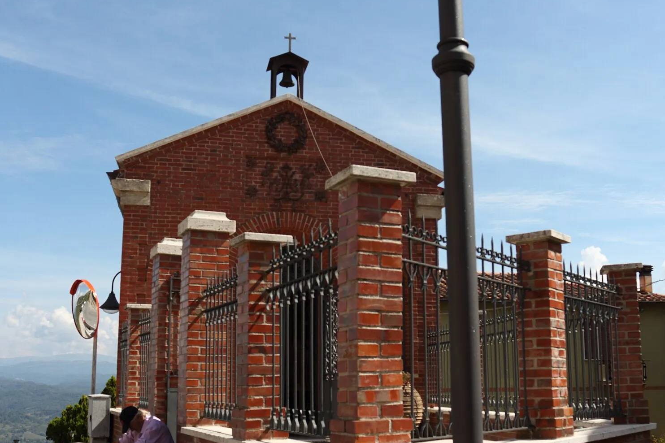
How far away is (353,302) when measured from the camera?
444 centimetres

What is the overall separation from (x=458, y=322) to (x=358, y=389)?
168cm

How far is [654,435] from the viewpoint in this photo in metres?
24.0

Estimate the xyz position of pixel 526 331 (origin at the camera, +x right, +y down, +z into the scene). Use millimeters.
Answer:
(1747, 990, 6284)

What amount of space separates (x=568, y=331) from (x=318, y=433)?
3.23m

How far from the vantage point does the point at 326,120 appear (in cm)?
1503

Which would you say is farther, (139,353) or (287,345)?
(139,353)

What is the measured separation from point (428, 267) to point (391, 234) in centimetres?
61

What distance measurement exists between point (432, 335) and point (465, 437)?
1184 cm

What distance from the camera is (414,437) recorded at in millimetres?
4848

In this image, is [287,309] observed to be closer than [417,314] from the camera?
Yes

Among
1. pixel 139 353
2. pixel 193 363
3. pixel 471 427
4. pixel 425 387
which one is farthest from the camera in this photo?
pixel 139 353

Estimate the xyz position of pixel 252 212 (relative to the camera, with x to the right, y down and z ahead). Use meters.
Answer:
(-1.61, -0.18, 14.34)

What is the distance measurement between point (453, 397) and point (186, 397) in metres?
5.74

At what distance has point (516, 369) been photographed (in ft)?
20.2

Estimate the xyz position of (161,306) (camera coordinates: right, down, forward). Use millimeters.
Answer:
(-2183, 1092, 9137)

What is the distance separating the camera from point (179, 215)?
13992mm

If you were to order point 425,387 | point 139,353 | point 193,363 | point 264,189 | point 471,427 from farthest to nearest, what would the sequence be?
point 264,189
point 139,353
point 193,363
point 425,387
point 471,427

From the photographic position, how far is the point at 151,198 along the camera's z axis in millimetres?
13878

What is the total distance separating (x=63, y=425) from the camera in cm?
2110

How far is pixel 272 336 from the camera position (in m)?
5.97

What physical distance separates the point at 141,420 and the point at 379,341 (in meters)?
4.79

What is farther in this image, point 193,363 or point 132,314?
point 132,314
